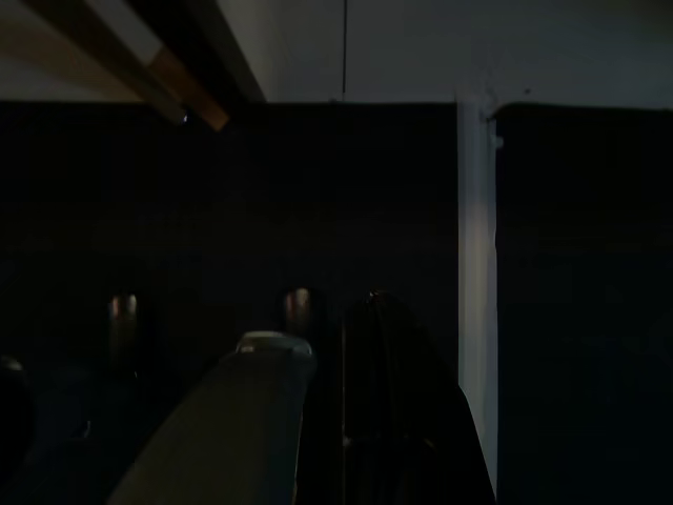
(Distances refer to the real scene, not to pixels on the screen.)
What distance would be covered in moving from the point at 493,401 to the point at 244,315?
0.39 m

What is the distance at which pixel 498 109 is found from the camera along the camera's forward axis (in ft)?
2.01

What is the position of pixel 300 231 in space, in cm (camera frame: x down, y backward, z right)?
(-1.8, -60.9, -5.0)

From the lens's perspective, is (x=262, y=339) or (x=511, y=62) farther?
(x=511, y=62)

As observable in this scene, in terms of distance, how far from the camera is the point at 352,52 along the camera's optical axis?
0.61m

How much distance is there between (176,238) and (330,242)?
225 mm

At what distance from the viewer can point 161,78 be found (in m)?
0.59

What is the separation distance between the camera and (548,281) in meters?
0.61

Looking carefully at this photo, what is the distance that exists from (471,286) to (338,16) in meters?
0.45

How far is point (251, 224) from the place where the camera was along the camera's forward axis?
60.6 cm

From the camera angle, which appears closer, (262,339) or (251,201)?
(262,339)

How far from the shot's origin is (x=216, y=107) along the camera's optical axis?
598 mm

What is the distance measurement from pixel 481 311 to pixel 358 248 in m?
0.21

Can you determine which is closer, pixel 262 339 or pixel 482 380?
pixel 262 339

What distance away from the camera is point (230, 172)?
0.61 metres

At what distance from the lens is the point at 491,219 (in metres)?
0.61

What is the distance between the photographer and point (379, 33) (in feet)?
2.02

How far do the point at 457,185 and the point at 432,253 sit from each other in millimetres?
106

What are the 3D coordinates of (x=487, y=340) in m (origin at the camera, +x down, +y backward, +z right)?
(0.144, -0.616, 0.227)

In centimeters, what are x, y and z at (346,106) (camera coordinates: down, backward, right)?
(-20.2, -61.3, 1.7)

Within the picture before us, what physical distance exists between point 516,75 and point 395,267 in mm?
338
